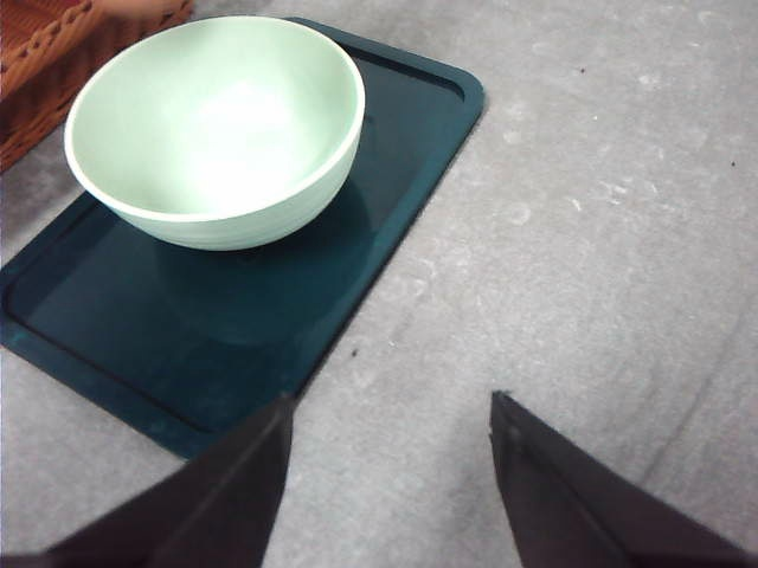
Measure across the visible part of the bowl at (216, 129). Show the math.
True size ≈ 12.6 cm
Edge pixels: (64, 133), (360, 133)
Size in pixels = 360 - 64 = 296 px
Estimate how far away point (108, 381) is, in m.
0.23
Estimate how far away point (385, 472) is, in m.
0.22
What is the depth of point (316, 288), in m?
0.26
